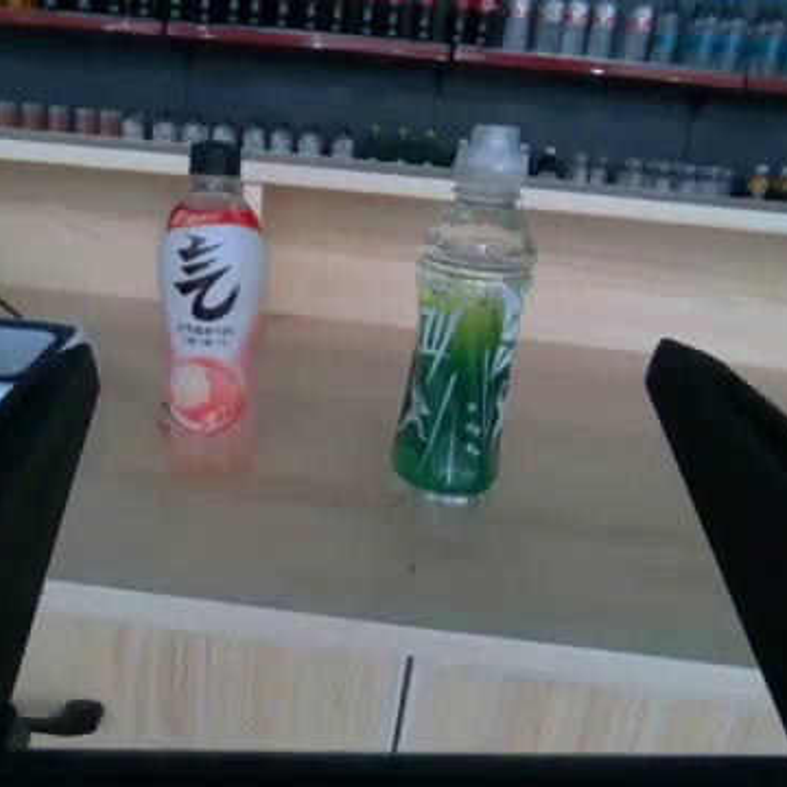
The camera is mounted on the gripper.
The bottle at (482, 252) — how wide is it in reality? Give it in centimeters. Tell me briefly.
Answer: The physical width of the bottle at (482, 252) comes out to 5.9 cm.
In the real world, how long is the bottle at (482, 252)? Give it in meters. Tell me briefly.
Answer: The longest visible dimension of the bottle at (482, 252) is 0.238 m.
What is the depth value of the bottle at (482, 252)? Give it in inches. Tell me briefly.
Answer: Seen from the camera, the bottle at (482, 252) lies at a depth of 15.7 in.
